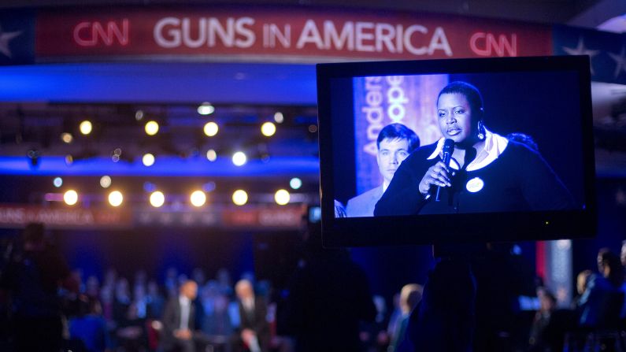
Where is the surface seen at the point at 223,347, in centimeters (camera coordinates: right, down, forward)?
(-126, 241, 1030)

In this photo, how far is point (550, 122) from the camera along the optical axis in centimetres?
184

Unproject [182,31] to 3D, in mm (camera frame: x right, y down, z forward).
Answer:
(-842, -928, 4734)

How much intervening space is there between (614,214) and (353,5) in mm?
8000

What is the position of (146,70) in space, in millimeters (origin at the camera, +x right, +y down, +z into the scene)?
(-1253, -792, 5520)

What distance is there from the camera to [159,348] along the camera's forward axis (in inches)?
414

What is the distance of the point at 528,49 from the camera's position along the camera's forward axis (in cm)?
495

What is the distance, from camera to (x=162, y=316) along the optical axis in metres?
10.5

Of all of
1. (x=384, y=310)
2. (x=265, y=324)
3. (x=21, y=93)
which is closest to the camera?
(x=21, y=93)

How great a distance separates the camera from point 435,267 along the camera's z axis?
5.93 feet

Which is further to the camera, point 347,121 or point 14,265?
point 14,265

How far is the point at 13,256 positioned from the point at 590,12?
4453mm

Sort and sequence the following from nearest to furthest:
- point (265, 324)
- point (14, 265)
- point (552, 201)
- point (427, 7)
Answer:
point (552, 201), point (14, 265), point (427, 7), point (265, 324)

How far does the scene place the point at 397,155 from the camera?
1.82 m

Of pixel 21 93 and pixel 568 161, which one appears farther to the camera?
pixel 21 93

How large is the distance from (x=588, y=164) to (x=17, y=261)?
13.0 ft

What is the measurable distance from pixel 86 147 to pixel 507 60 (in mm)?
8690

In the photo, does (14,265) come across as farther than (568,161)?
Yes

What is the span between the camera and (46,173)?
42.5 feet

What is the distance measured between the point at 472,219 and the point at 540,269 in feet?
38.0

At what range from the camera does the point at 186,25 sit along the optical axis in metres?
4.72

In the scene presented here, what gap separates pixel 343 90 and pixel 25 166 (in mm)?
11424

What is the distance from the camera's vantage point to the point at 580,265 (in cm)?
1179
